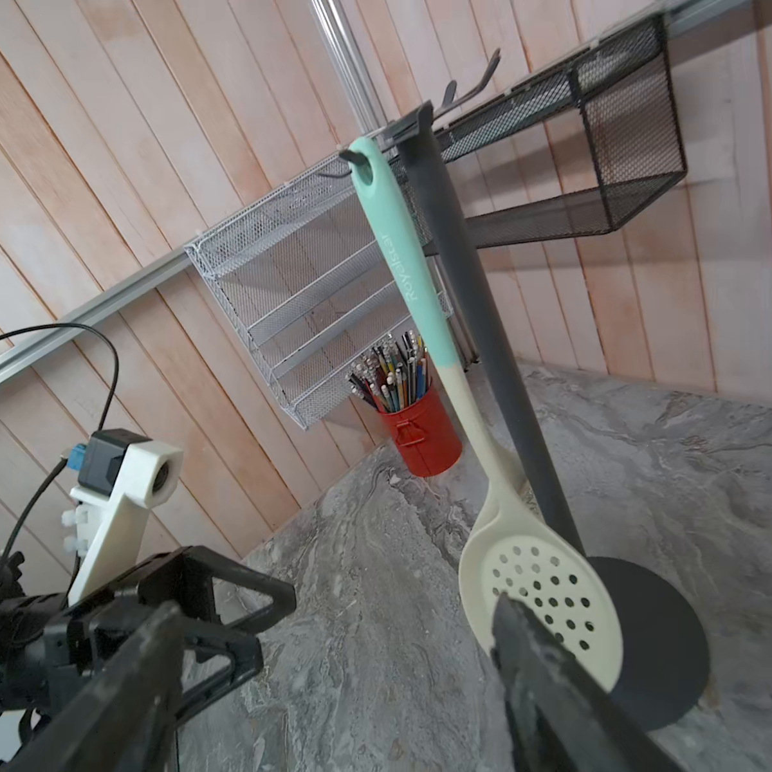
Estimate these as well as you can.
Q1. Compute the left/right, up/down and forward/back components of the move to the teal handle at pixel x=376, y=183, in the hand frame. Roughly is fine.
A1. I'd say 1 cm right, 7 cm up and 15 cm forward.

